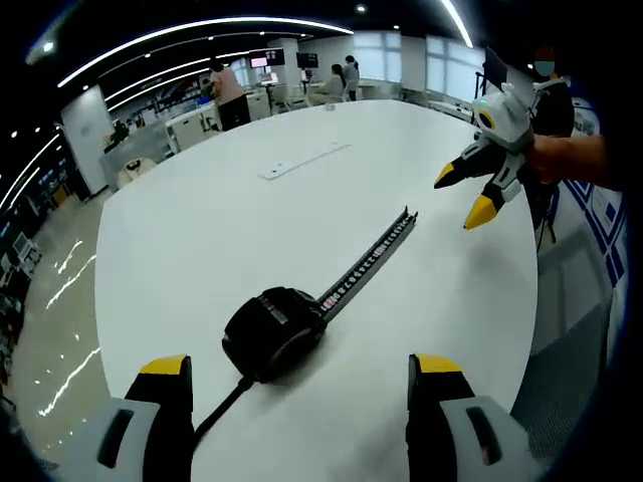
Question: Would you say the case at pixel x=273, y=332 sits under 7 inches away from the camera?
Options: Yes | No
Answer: Yes

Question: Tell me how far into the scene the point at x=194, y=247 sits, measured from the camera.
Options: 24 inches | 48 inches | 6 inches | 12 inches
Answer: 12 inches

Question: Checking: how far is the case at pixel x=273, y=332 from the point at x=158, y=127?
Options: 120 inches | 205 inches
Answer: 120 inches

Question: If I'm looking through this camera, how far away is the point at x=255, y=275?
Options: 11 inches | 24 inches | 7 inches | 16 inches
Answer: 11 inches

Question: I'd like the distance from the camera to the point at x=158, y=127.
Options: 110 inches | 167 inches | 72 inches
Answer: 72 inches

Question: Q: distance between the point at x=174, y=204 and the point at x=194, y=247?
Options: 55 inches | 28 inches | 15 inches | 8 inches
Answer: 8 inches

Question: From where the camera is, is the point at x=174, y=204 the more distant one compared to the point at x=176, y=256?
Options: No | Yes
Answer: Yes

